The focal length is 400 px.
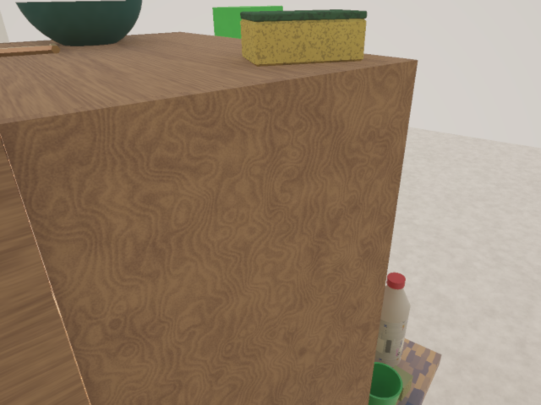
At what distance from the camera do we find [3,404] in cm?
22.6

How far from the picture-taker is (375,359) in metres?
0.730

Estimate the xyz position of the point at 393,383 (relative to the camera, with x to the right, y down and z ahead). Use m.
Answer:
(0.195, 0.287, 0.634)

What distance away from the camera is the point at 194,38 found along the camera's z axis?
585 mm

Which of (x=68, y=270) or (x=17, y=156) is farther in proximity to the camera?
(x=68, y=270)

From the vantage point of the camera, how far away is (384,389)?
65.2 cm

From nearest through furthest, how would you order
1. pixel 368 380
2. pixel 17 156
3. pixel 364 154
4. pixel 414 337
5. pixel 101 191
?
pixel 17 156 < pixel 101 191 < pixel 364 154 < pixel 368 380 < pixel 414 337

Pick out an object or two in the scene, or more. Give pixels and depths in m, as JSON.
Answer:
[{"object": "bowl", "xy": [83, 20], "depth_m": 0.468}, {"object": "sponge", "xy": [303, 36], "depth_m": 0.331}, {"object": "bottle", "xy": [392, 321], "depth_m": 0.676}]

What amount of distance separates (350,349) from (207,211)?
0.292 m

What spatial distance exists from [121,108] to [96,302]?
12.2cm

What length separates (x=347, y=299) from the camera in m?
0.427

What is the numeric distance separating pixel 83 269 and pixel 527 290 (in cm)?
249.1

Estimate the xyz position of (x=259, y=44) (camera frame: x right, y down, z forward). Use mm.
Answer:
(-9, -129, 325)

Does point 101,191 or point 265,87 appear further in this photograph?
point 265,87

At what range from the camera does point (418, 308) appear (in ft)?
6.765

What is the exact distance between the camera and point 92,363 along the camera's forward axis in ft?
0.868

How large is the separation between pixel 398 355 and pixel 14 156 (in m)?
0.700

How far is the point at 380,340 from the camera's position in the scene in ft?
2.311
